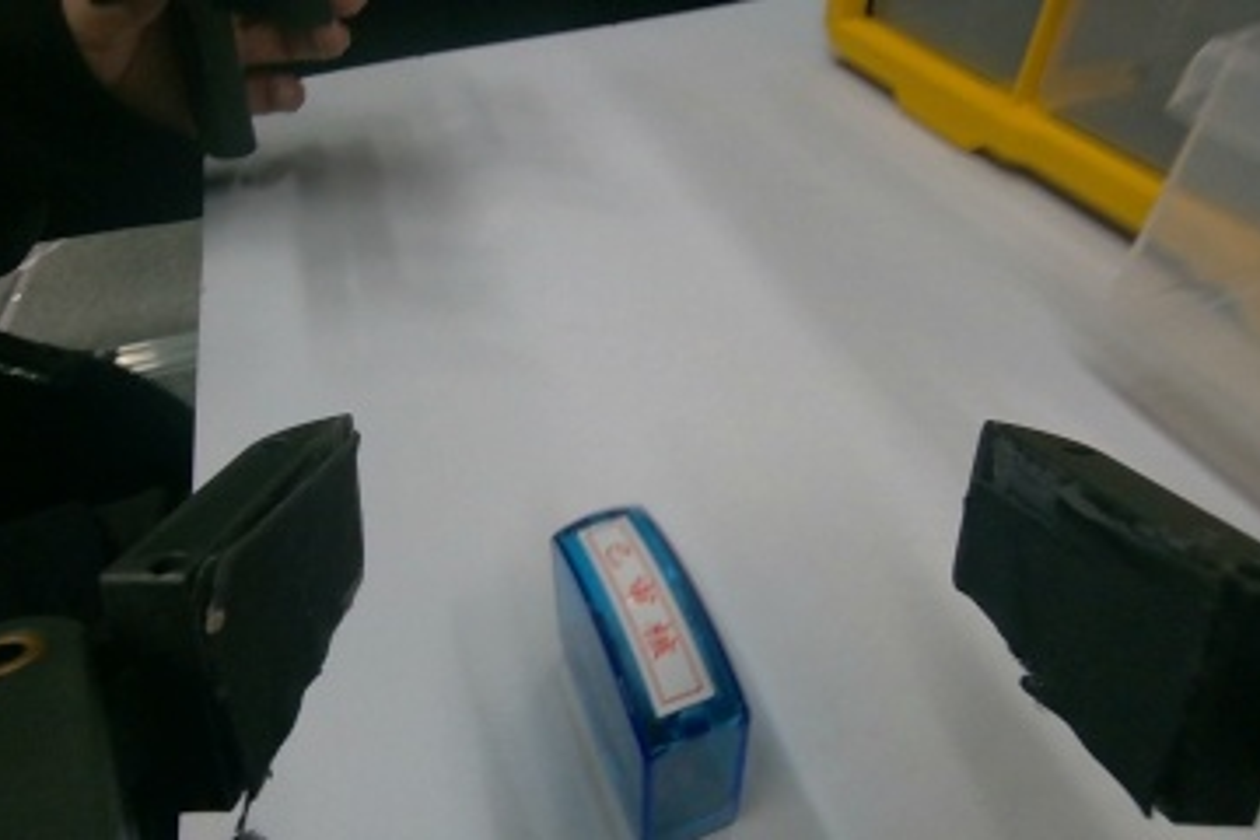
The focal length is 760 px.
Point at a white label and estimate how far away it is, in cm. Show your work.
Location: (663, 645)
Endpoints: (609, 522), (687, 705)
Apparent span = √((687 − 609)² + (705 − 522)²) = 199 px
Actual span ≈ 3.6 cm
Distance = focal length × actual span ÷ apparent span = 760 × 3.6 ÷ 199 = 13.7 cm
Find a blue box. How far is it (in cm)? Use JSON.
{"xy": [663, 708], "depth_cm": 12.1}
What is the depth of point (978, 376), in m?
0.246
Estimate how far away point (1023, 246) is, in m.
0.293
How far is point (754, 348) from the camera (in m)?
0.261
